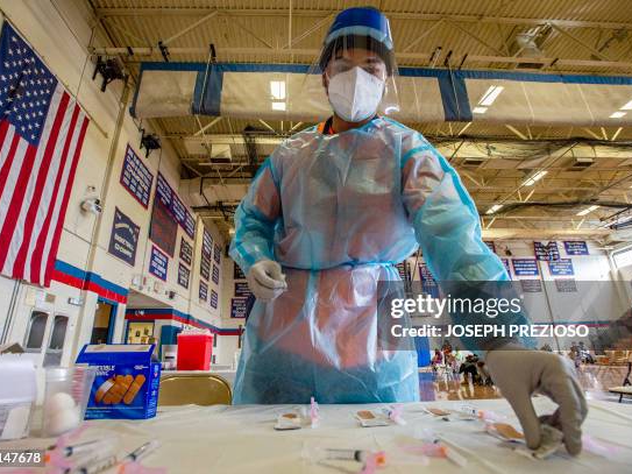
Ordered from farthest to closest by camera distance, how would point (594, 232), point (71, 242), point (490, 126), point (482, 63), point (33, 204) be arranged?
point (594, 232) → point (490, 126) → point (482, 63) → point (71, 242) → point (33, 204)

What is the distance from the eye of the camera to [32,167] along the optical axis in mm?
3013

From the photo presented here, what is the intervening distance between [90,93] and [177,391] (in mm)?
4166

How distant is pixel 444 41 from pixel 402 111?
87.7 inches

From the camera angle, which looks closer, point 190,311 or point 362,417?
point 362,417

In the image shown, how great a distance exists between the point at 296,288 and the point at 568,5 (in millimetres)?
5710

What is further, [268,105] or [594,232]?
[594,232]

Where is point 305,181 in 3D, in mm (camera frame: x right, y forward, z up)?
(-31, 977, 166)

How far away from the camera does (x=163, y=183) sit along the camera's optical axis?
6.27 m

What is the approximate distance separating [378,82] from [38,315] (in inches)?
156

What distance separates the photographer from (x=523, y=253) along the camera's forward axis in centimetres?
1217

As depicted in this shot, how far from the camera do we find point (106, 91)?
14.4 ft

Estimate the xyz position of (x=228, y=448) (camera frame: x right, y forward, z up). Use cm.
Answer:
(-13, 48, -31)

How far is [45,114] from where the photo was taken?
10.4 feet

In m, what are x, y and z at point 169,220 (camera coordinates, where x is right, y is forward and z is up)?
(-2.89, 6.46, 0.32)

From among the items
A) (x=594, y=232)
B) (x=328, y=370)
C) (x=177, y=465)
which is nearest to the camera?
(x=177, y=465)

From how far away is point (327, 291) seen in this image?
0.95 metres

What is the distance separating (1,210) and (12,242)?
311 millimetres

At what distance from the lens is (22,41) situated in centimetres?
297

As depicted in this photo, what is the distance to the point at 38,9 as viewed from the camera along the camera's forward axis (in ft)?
10.4

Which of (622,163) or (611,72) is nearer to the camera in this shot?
(611,72)

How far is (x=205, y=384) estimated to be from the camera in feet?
4.66

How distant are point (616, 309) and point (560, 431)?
16582 mm
